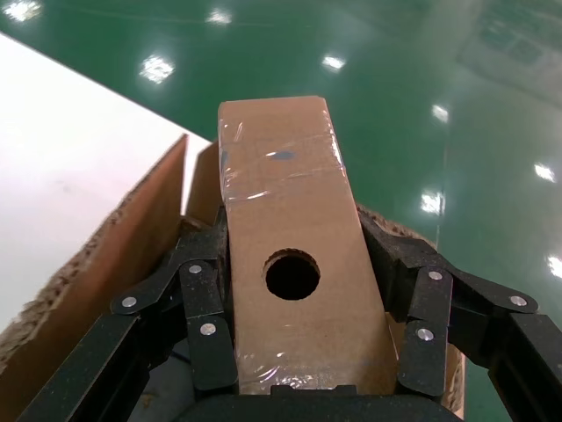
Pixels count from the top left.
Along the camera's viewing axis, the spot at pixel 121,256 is 33.9 cm out.
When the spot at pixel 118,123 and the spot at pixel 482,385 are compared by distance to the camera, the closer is the spot at pixel 482,385.
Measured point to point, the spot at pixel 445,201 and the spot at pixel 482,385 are 29.2 cm apart.
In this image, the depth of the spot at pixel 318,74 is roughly 75.1 cm.
